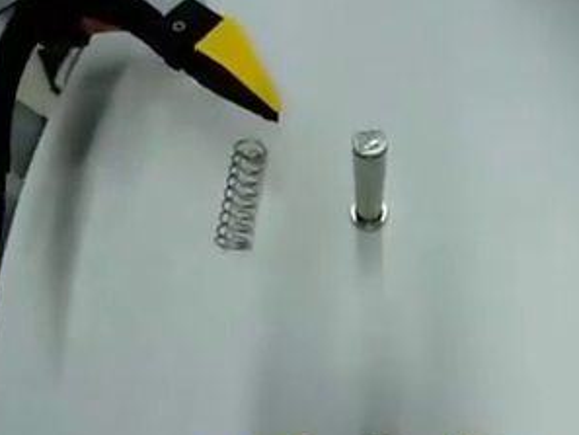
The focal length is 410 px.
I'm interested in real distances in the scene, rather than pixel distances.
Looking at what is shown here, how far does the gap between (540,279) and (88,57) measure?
341 mm

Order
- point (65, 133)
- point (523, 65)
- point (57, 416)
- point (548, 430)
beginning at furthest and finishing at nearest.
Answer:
point (65, 133), point (523, 65), point (57, 416), point (548, 430)

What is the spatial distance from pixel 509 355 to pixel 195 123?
0.20 m

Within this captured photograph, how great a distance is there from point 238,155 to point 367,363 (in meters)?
0.12

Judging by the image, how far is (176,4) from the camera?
0.16m

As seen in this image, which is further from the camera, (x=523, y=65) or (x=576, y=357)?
(x=523, y=65)

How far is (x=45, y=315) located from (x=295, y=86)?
188 mm

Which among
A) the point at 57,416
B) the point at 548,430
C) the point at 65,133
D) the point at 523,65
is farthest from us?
the point at 65,133

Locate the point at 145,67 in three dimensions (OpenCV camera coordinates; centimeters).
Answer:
(-10.3, -10.4, 26.1)

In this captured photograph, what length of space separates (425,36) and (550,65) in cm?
8.3

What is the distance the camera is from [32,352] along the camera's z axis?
0.618 ft

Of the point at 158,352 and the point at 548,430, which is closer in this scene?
the point at 548,430

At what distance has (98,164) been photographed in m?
0.23

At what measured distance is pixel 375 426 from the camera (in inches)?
5.78

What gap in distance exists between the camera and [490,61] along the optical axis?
0.712 ft

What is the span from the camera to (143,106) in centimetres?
24.4

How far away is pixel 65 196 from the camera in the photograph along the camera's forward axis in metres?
0.23

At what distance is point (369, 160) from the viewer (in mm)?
138

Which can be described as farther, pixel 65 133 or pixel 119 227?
pixel 65 133

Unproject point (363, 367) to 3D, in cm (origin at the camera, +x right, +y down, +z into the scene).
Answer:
(2.9, 6.1, 15.8)

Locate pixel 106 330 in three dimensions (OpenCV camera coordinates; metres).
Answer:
(-0.093, 0.052, 0.185)

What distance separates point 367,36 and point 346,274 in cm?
15.4

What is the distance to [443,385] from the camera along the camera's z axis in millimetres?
149
